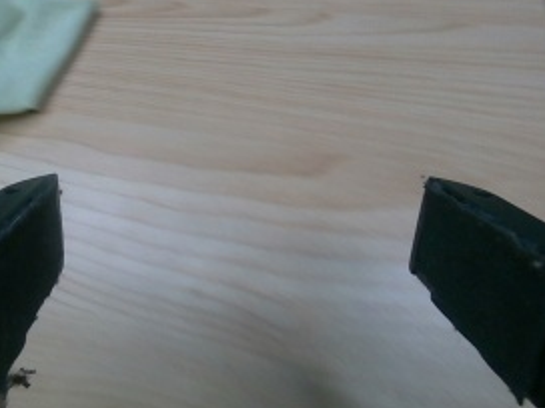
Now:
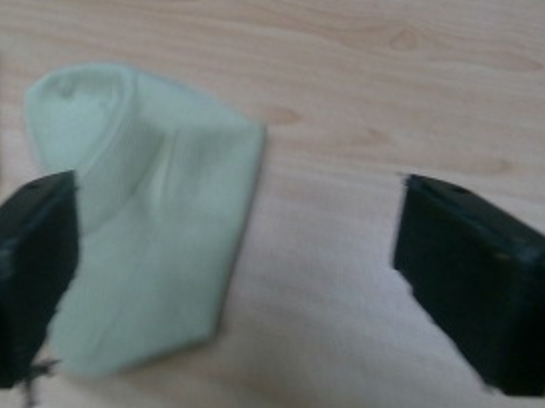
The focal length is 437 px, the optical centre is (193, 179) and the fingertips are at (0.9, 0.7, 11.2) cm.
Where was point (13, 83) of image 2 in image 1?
out of view
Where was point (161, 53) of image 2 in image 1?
out of view
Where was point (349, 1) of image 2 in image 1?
out of view
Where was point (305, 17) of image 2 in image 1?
out of view
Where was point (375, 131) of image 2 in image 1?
[178, 2]
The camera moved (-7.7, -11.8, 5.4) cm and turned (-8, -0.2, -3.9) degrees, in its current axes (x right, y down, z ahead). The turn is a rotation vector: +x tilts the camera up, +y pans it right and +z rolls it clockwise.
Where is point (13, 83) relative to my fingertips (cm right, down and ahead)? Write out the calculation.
In image 1: out of view, so can't triangulate
Depth ≈ 21.2 cm
Right of the camera = (x - centre x) × depth / focal length = (13 - 193) × 21.2 / 437 = -8.7 cm
Down from the camera = (y - centre y) × depth / focal length = (83 - 179) × 21.2 / 437 = -4.7 cm
From the fingertips = (right, down, depth) - fingertips = (-8.7, -4.7, 21.2) - (0.9, 0.7, 11.2) = (-9.6, -5.4, 10.0) cm
Is that point where the fingertips would close? no
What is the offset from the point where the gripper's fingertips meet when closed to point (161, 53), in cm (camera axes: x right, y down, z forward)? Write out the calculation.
In image 1: out of view, so can't triangulate
Depth ≈ 21.4 cm
Right of the camera = (x - centre x) × depth / focal length = (161 - 193) × 21.4 / 437 = -1.6 cm
Down from the camera = (y - centre y) × depth / focal length = (53 - 179) × 21.4 / 437 = -6.2 cm
From the fingertips = (right, down, depth) - fingertips = (-1.6, -6.2, 21.4) - (0.9, 0.7, 11.2) = (-2.5, -6.9, 10.2) cm
Is that point where the fingertips would close? no
